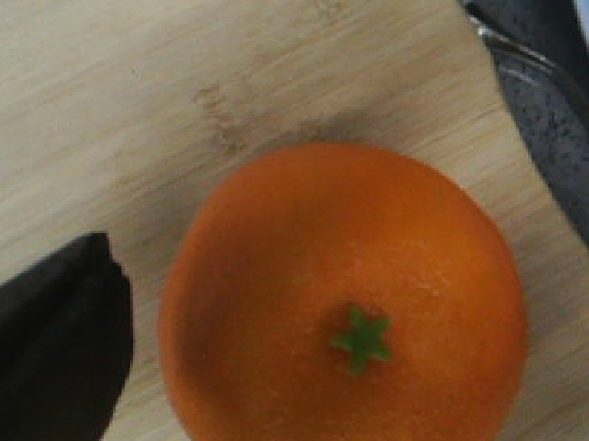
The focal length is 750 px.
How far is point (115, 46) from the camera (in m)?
0.194
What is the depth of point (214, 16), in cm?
19.8
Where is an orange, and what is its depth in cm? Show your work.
Location: (344, 319)
Edge pixels: (193, 440), (489, 218)
Span in pixels = sqrt((489 - 193)^2 + (440 - 218)^2) = 370 px
Real span ≈ 6.8 cm
Distance = focal length * real span / span in pixels = 750 * 6.8 / 370 = 13.8 cm
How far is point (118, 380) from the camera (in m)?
0.103
